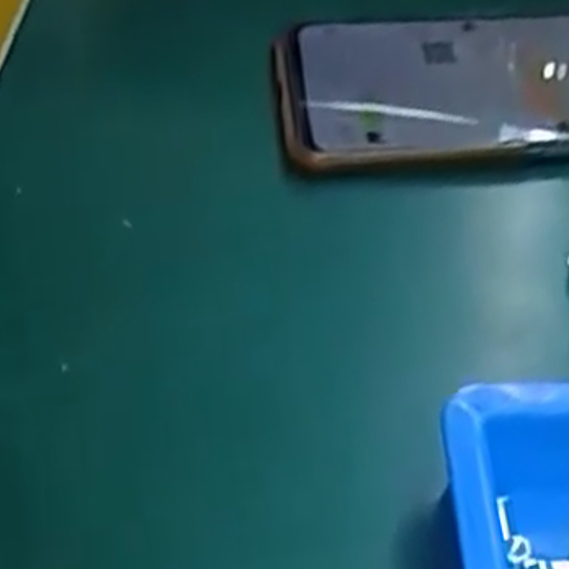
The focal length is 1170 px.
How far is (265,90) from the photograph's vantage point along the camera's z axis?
1.511 ft

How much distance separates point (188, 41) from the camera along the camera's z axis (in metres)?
0.481

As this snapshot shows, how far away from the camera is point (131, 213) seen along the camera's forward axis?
1.472 ft

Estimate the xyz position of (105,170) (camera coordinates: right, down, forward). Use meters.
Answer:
(-0.067, -0.043, 0.455)

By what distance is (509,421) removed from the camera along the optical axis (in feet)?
1.071

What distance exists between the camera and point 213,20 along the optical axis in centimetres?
48.8

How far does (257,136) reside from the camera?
0.448 meters

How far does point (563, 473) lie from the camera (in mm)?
346

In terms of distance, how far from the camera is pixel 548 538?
350 millimetres

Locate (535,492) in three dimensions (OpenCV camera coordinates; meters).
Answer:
(0.076, 0.063, 0.348)

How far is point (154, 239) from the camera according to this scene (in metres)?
0.448

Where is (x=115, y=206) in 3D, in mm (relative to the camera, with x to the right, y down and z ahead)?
(-64, -29, 454)
